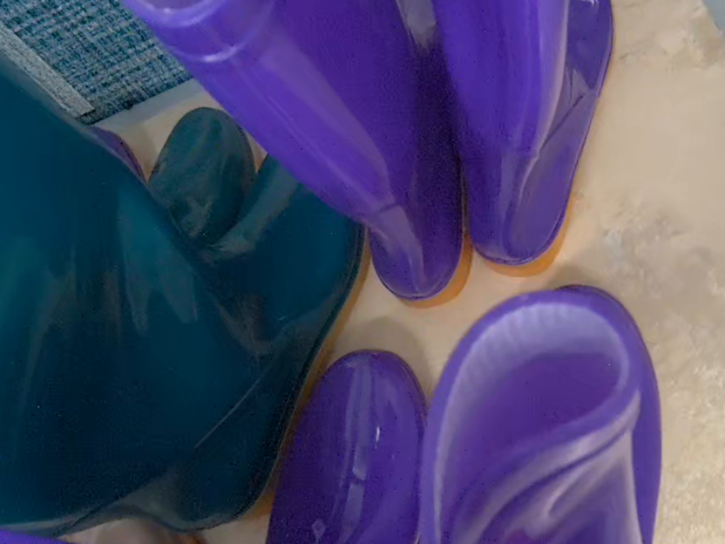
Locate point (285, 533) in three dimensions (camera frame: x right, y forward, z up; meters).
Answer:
(-0.042, 0.337, -0.140)

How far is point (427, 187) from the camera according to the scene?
0.290 meters

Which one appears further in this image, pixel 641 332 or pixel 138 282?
pixel 641 332

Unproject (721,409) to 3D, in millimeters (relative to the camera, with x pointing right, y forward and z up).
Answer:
(199, 295, -71)

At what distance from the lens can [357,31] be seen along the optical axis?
19.7 cm

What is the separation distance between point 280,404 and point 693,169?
289 millimetres

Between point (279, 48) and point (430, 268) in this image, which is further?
point (430, 268)

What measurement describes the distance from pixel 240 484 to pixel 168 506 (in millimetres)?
38

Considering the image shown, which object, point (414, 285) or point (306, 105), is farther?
point (414, 285)

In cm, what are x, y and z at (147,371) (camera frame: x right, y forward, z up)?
(-9.1, 27.0, -4.1)

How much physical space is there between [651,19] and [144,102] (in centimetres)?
44.1

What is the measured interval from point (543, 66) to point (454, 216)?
162 mm

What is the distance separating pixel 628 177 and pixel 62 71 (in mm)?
473

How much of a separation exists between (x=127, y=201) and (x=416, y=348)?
18.7 cm

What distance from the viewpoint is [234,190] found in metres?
0.432

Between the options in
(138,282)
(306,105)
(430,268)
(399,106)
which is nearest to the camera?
(306,105)

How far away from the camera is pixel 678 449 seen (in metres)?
0.296

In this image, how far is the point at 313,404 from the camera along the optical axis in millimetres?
359

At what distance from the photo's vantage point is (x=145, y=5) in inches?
5.61

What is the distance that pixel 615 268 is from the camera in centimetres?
34.6

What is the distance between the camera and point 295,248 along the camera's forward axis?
377 millimetres

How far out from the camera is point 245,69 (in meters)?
0.155

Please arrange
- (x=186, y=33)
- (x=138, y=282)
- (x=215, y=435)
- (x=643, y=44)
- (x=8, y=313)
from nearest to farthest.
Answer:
(x=186, y=33) < (x=8, y=313) < (x=138, y=282) < (x=215, y=435) < (x=643, y=44)
